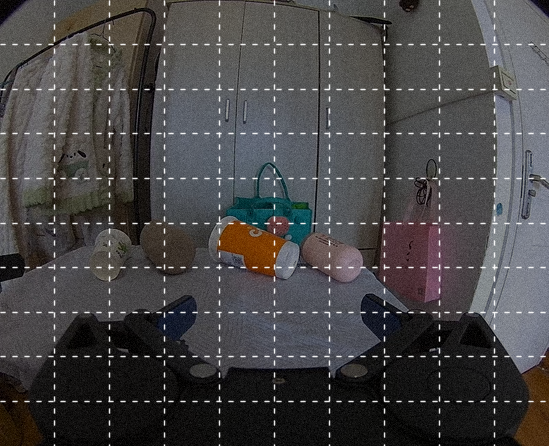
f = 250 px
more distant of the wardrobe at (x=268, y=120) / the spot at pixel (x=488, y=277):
wardrobe at (x=268, y=120)
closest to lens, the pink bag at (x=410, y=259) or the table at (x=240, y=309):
table
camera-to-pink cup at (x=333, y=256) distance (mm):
390
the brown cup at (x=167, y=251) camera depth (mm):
364
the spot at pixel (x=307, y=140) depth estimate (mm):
1016
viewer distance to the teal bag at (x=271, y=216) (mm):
844
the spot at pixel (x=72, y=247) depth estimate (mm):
1042
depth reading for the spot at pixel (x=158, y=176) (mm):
934
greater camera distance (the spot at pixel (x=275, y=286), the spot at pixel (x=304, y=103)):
spot at pixel (x=304, y=103)
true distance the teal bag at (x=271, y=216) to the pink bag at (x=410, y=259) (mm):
523
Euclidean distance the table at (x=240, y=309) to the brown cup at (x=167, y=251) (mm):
155
